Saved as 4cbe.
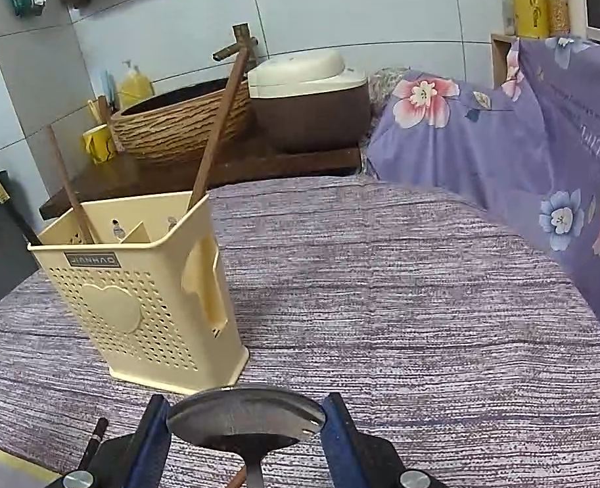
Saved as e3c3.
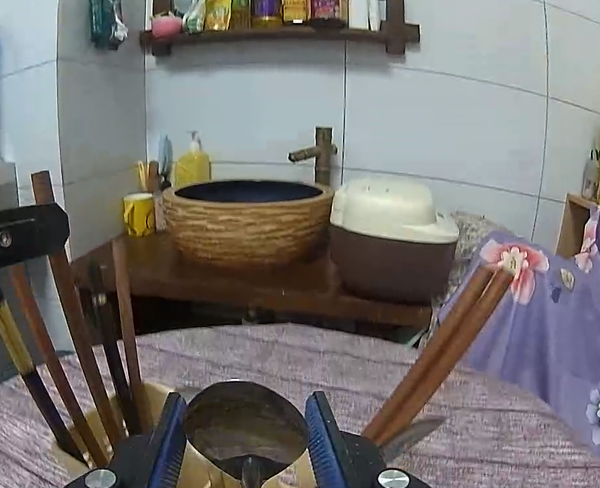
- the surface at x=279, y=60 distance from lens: 41.3 inches.
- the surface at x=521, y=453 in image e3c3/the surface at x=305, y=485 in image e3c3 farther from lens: The surface at x=521, y=453 in image e3c3.
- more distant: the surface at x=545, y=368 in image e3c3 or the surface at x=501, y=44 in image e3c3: The surface at x=501, y=44 in image e3c3.
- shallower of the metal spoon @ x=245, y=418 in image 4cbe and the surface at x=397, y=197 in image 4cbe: The metal spoon @ x=245, y=418 in image 4cbe.
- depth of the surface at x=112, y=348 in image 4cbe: 12.5 inches.
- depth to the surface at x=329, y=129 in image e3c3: 39.9 inches.
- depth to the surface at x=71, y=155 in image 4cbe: 40.9 inches.
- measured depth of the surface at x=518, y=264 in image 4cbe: 15.5 inches.
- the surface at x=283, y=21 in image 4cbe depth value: 42.0 inches.
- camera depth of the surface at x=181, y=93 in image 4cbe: 42.3 inches.
